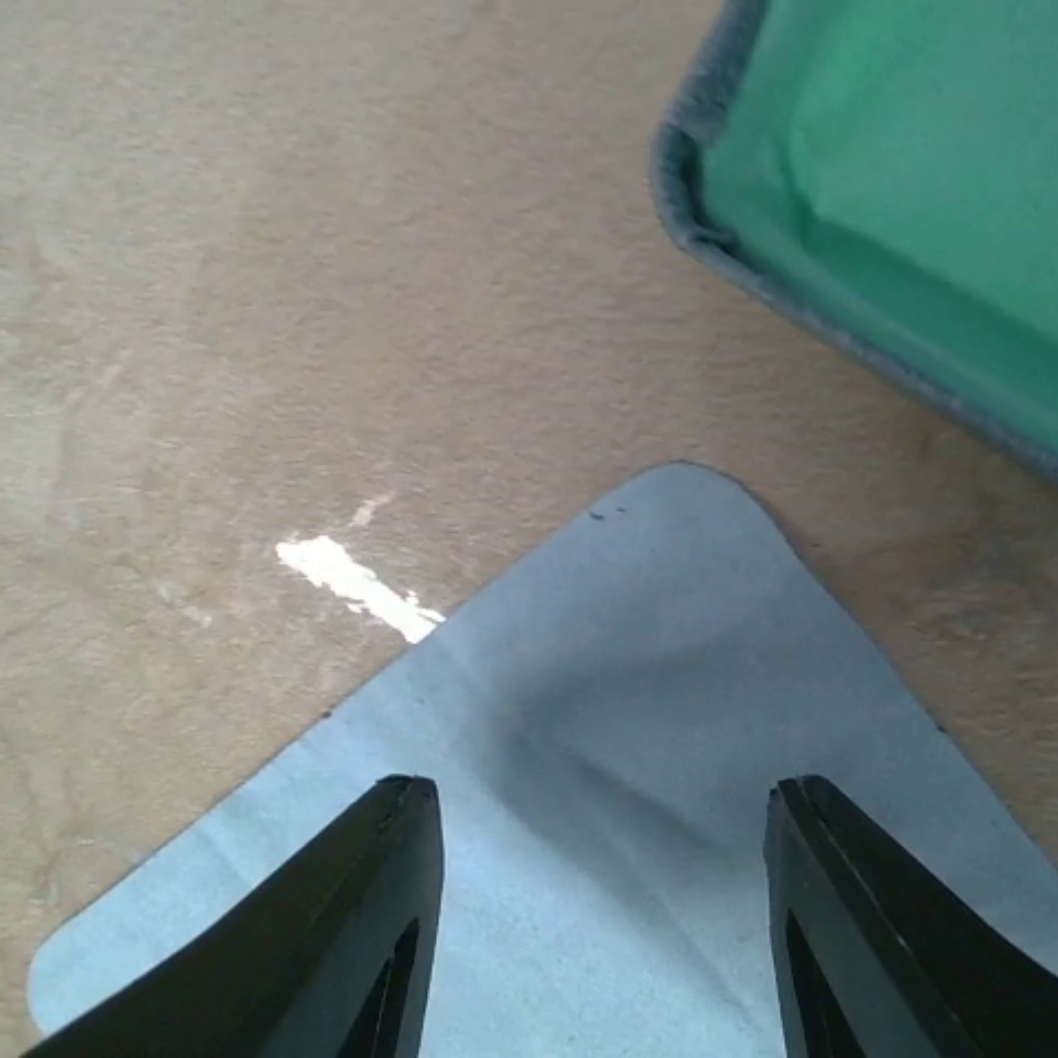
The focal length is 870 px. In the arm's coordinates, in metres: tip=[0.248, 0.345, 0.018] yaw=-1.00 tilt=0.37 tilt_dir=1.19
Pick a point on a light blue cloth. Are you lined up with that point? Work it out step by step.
Light blue cloth: at (622, 640)
Going straight down, the gripper lands at: (622, 790)
Gap right in the picture ≈ 0.000 m
Gap up in the picture ≈ 0.019 m
Picture right, in the arm's axes = (cos(yaw), sin(yaw)) = (cos(-1.00), sin(-1.00)) = (0.540, -0.841)
Picture up, in the arm's axes = (-sin(yaw), cos(yaw)) = (0.841, 0.540)
Move = gap right × picture right + gap up × picture up = 0.000 × (0.540, -0.841) + 0.019 × (0.841, 0.540) = (0.016, 0.010) m
Target = tip + move = (0.248, 0.345) + (0.016, 0.010) = (0.264, 0.355) m
Distance to move = √(0.016² + 0.010²) = 0.019 m
Lined up (within 0.02 m)? 0.019 < 0.02, so yes
